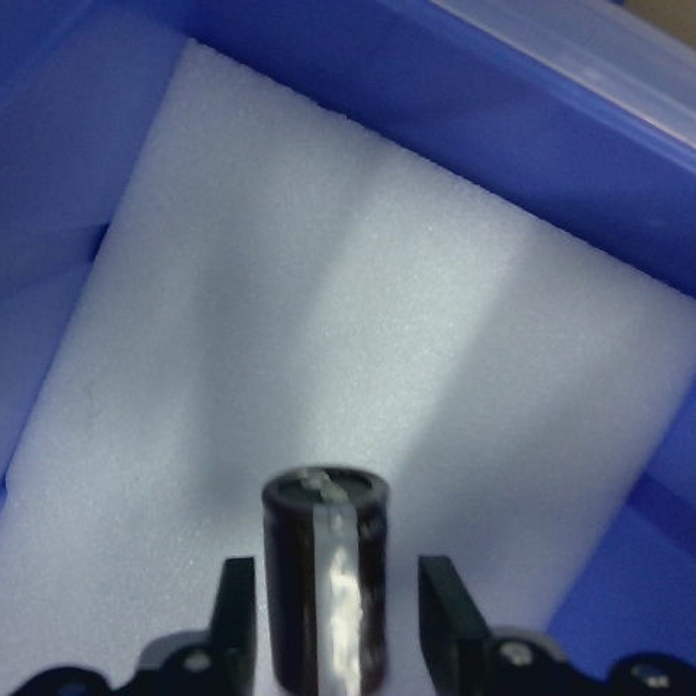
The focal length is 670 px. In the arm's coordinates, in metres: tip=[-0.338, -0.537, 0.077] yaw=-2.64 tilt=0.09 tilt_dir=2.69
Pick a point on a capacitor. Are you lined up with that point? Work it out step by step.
Capacitor: at (325, 573)
Where the gripper would land: (336, 595)
Gap right in the picture ~ -0.003 m
Gap up in the picture ~ 0.009 m
Picture right, in the arm's axes = (cos(yaw), sin(yaw)) = (cos(-2.64), sin(-2.64)) = (-0.877, -0.481)
Picture up, in the arm's axes = (-sin(yaw), cos(yaw)) = (0.481, -0.877)
Move = gap right * picture right + gap up * picture up = -0.003 * (-0.877, -0.481) + 0.009 * (0.481, -0.877) = (0.007, -0.006) m
Goal = tip + move = (-0.338, -0.537) + (0.007, -0.006) = (-0.331, -0.543) m
Length of the move = sqrt(0.007**2 + (-0.006)**2) = 0.009 m
Lined up (within 0.02 m)? 0.009 < 0.02, so yes
